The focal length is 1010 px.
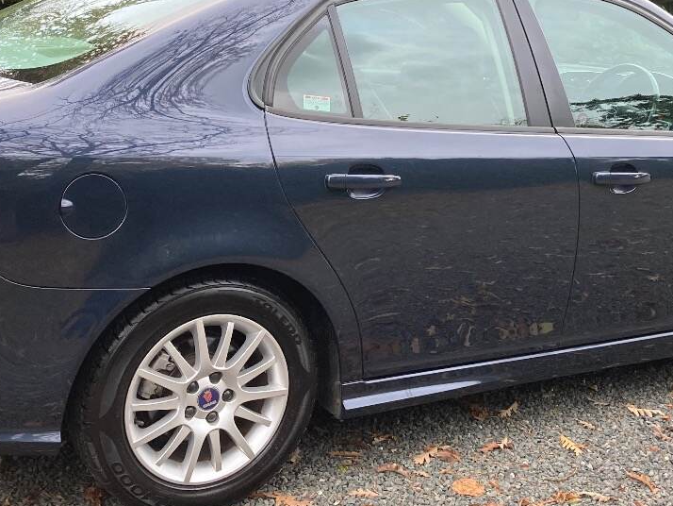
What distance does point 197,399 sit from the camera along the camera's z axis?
285 cm

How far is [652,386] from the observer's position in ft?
12.9

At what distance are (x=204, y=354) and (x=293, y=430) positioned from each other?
0.40 meters

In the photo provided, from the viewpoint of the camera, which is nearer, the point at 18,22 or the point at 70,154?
the point at 70,154

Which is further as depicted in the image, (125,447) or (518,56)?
(518,56)

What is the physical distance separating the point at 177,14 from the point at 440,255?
42.4 inches

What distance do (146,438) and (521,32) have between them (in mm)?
1766

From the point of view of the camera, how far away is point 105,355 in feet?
8.88

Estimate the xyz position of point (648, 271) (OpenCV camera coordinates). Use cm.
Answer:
(108, 6, 349)

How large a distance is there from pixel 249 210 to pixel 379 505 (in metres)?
0.98

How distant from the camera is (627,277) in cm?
347

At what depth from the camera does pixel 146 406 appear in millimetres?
2797

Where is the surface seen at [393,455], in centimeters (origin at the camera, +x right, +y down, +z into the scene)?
(19, 66, 335)

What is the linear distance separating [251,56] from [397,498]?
1388mm

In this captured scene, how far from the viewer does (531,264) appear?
3.27 metres

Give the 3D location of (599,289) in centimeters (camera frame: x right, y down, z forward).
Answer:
(90, 12, 343)

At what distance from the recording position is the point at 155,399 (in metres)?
2.82

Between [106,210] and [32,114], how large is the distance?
12.2 inches

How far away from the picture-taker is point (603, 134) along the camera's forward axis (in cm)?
338

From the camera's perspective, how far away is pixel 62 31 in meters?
3.15

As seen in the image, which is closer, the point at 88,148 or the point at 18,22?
the point at 88,148
